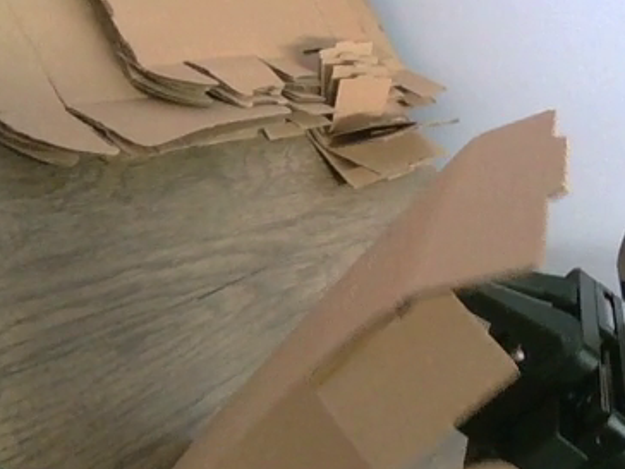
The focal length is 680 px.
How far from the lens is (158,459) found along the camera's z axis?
35.2cm

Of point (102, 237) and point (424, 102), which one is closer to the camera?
point (102, 237)

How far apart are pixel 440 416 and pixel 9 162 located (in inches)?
12.03

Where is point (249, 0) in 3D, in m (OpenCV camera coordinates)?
(-0.055, -0.205, 0.600)

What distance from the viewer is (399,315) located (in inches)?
6.09

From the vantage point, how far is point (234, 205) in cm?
49.4

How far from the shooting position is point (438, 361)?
0.15m

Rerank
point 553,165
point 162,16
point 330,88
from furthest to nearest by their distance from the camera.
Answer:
point 330,88, point 162,16, point 553,165

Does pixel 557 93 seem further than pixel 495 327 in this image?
Yes

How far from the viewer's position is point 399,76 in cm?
76.3

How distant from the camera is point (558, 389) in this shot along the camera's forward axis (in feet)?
0.84

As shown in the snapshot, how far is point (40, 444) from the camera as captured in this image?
0.31 metres

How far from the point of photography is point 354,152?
2.000 ft

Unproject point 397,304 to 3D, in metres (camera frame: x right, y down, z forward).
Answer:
(0.019, 0.016, 0.152)

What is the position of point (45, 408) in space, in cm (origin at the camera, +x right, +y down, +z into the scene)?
(-12.9, 8.4, 32.3)

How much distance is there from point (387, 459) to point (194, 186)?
343mm

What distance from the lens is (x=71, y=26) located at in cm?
44.5

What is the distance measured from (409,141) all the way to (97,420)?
0.45 meters

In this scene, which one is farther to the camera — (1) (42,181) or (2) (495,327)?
(1) (42,181)

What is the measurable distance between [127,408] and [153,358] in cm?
3.5

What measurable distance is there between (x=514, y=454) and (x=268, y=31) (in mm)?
449

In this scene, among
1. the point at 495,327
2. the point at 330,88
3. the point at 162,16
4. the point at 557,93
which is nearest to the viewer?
the point at 495,327
